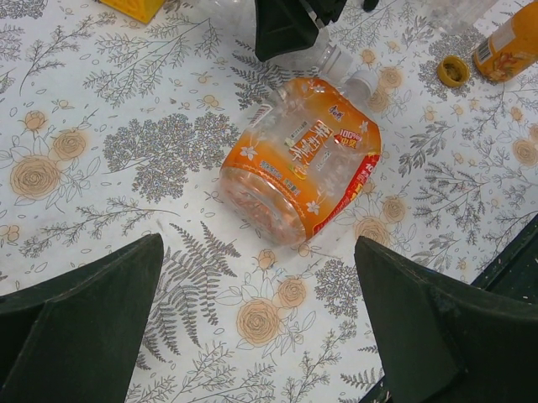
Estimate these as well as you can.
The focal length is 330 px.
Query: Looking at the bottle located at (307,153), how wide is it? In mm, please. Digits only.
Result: 115
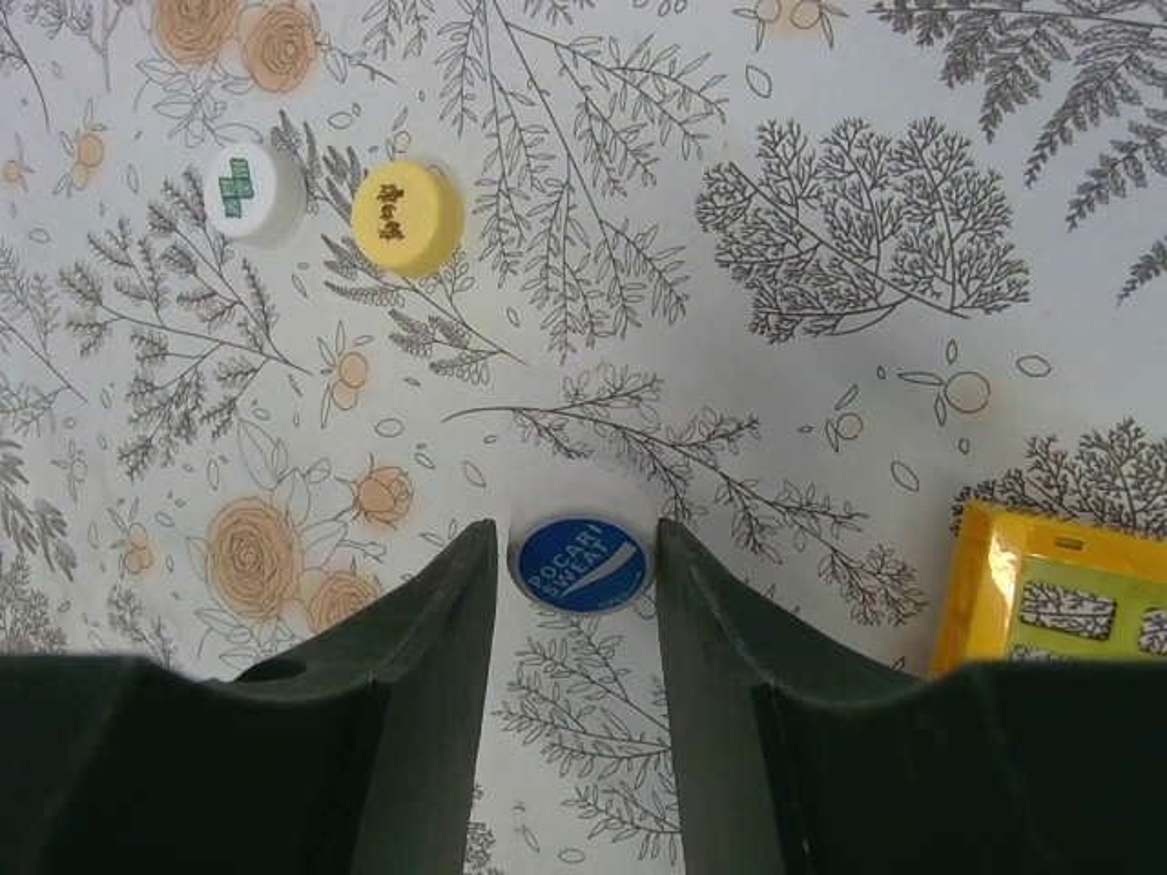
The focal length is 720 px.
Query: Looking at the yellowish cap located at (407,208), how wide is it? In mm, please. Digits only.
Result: 30
